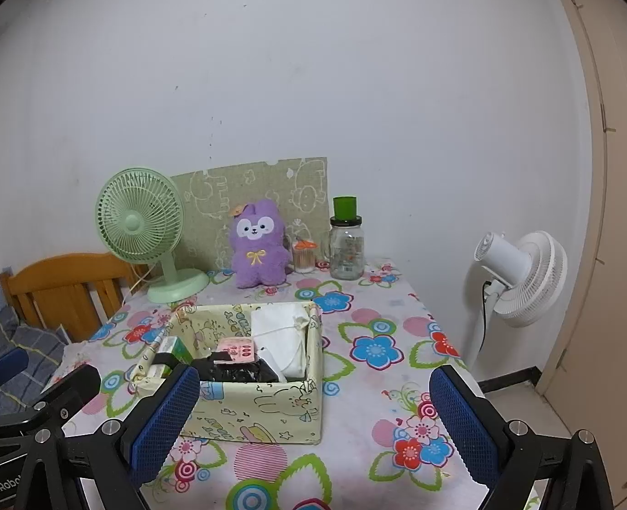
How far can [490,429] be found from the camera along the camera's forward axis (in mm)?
59

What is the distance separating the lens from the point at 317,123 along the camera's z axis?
682 millimetres

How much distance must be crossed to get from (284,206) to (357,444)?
615 millimetres

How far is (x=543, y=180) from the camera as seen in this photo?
0.728 meters

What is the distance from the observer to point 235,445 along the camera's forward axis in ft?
0.833

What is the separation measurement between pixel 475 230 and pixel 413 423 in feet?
2.323

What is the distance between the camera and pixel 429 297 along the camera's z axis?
85.2 centimetres

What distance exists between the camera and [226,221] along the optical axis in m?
0.756

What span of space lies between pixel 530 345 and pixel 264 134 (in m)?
1.369

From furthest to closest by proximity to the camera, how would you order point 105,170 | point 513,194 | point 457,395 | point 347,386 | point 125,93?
point 513,194
point 105,170
point 125,93
point 347,386
point 457,395

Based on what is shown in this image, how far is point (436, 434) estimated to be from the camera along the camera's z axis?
0.813 ft

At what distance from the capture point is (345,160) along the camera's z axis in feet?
2.355

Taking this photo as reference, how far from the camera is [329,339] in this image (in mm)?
444

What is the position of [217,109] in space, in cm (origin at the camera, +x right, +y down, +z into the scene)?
(-25.4, -39.7, 65.3)

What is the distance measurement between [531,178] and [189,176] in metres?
1.090

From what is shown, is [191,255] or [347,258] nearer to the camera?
[347,258]

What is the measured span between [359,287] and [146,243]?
0.482 metres

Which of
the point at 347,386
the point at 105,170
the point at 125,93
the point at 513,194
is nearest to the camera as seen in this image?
the point at 347,386

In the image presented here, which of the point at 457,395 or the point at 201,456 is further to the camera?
the point at 201,456

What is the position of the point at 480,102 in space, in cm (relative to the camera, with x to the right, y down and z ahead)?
(49.9, -48.2, 65.2)

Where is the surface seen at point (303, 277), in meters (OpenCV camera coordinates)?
(-0.026, 0.055, 0.696)

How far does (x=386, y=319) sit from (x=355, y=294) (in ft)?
0.367

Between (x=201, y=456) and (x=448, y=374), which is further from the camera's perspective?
(x=201, y=456)
